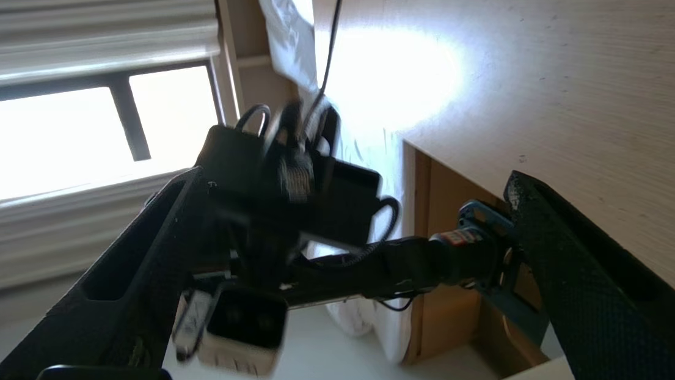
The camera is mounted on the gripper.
Of pixel column 137, row 45 and pixel column 207, row 67, the camera is farther from pixel column 207, row 67.
Of pixel column 554, row 178 and pixel column 195, row 63, the camera is farther from pixel column 195, row 63.
Of pixel column 430, row 274 and pixel column 20, row 54, the camera is farther from pixel column 20, row 54.
Pixel column 171, row 134 has a depth from the camera of 2.6 metres.
